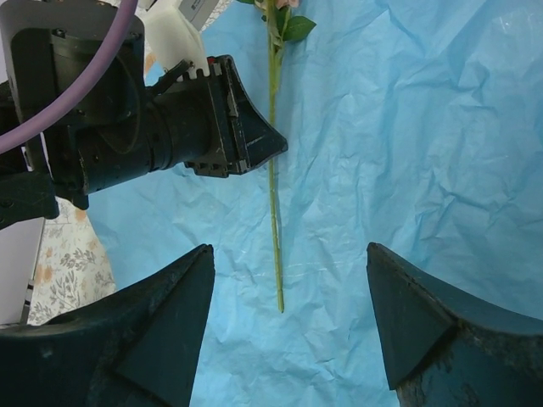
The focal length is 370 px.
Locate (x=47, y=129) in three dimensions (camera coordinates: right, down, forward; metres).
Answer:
(-0.131, -0.043, 0.221)

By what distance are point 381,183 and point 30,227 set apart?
0.740m

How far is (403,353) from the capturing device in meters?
0.100

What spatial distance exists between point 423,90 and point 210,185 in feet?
0.846

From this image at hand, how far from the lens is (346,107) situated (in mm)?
360

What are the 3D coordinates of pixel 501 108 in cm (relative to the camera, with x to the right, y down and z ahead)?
(17.7, -7.4, 27.3)

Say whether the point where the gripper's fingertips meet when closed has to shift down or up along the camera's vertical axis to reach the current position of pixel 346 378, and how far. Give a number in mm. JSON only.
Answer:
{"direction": "down", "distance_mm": 128}

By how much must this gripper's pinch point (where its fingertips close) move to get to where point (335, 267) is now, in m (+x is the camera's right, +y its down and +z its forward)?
(0.053, 0.040, 0.192)

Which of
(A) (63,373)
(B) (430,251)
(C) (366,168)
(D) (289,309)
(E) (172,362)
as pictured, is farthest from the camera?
(D) (289,309)

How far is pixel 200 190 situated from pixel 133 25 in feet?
0.857

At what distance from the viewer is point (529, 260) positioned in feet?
0.795

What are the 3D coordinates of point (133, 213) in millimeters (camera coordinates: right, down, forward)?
(-190, 14, 519)

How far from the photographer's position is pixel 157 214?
19.44 inches

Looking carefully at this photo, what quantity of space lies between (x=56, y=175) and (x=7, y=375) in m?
0.214

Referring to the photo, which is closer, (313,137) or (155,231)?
(313,137)

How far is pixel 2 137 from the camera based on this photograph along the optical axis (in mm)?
194

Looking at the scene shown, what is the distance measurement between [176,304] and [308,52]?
362 mm

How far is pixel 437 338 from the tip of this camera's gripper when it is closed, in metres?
0.079

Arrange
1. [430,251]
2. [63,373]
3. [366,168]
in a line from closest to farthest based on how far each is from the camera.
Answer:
[63,373]
[430,251]
[366,168]

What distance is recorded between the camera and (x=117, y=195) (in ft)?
1.752

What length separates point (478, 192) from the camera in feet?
0.894

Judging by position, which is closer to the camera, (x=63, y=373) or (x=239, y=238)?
(x=63, y=373)

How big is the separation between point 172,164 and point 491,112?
25.3 centimetres

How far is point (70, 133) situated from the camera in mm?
226

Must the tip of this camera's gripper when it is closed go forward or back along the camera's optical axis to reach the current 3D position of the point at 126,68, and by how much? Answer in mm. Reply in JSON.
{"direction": "forward", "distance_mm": 64}

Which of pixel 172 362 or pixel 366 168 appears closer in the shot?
pixel 172 362

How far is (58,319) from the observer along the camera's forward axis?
0.077 meters
